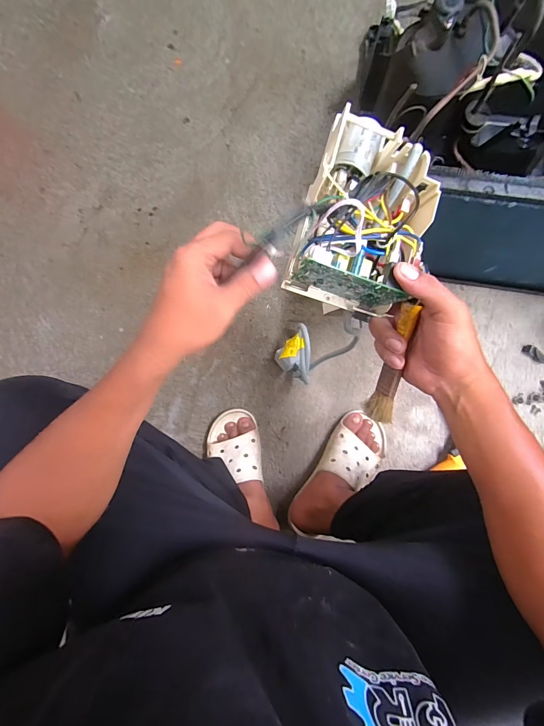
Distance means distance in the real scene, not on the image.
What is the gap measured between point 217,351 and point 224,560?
44.1cm

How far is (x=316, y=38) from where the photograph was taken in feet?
2.455

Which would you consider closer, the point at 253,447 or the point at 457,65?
the point at 457,65

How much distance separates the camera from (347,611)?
29.1cm

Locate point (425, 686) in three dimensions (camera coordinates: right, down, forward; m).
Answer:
(0.108, 0.227, 0.230)

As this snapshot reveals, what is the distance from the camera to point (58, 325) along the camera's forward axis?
71.7 centimetres

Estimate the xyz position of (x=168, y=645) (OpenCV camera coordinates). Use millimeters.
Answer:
(-70, 190, 221)

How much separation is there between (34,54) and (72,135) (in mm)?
232

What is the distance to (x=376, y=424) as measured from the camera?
0.659 meters

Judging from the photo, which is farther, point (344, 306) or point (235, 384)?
point (235, 384)

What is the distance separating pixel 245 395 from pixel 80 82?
33.04 inches

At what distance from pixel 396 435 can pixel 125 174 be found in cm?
81.3

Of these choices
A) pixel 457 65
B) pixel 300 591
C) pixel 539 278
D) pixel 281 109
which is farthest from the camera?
pixel 281 109

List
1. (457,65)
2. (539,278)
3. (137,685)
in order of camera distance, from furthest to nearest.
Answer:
(539,278) → (457,65) → (137,685)

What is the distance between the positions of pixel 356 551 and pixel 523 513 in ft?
0.557

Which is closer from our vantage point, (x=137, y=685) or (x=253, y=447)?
(x=137, y=685)

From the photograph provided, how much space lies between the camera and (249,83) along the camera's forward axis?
2.428 ft

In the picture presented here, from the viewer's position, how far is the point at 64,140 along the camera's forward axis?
0.758m

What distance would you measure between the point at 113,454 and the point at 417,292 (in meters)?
0.325

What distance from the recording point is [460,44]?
1.474ft

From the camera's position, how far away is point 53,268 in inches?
28.33

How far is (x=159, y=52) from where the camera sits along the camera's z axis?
762 mm

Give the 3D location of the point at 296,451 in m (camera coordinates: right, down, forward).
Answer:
(0.051, 0.187, 0.690)
